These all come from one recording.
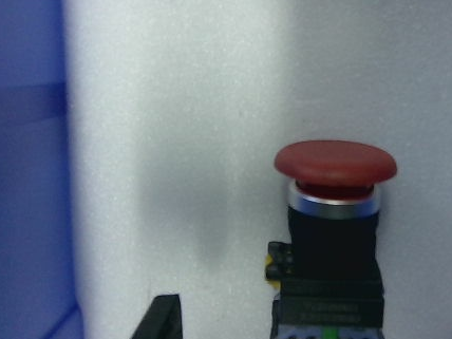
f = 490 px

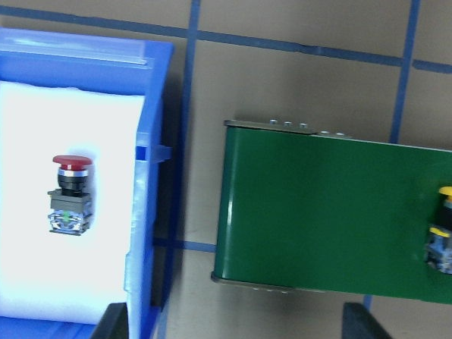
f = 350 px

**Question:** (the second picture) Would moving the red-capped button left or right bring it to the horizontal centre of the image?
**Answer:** Right.

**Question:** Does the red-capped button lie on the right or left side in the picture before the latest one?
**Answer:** Right.

